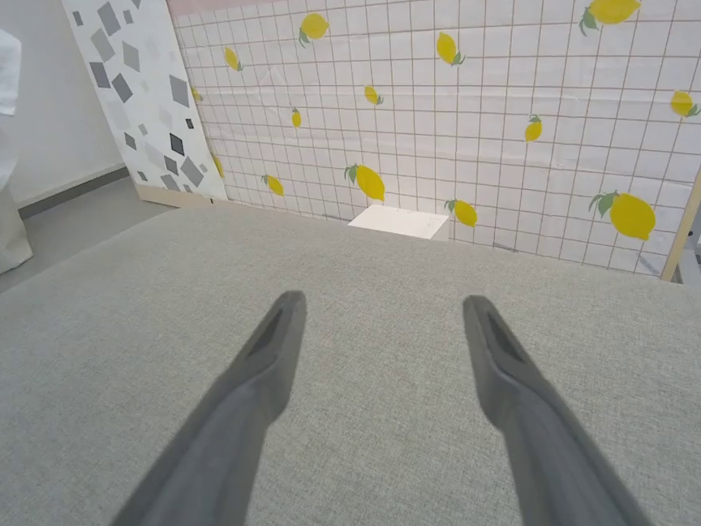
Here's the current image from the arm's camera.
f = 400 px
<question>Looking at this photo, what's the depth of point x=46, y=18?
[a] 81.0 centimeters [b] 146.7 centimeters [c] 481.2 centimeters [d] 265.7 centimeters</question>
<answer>[b] 146.7 centimeters</answer>
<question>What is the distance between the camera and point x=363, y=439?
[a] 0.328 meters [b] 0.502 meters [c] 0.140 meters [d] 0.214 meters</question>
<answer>[d] 0.214 meters</answer>
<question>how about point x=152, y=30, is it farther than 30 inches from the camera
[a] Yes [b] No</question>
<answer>[a] Yes</answer>
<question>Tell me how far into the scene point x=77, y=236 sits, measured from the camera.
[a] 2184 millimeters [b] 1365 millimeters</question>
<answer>[b] 1365 millimeters</answer>
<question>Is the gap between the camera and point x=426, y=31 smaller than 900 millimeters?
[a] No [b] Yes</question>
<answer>[b] Yes</answer>
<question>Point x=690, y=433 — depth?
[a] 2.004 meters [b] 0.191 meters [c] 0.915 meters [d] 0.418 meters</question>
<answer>[b] 0.191 meters</answer>
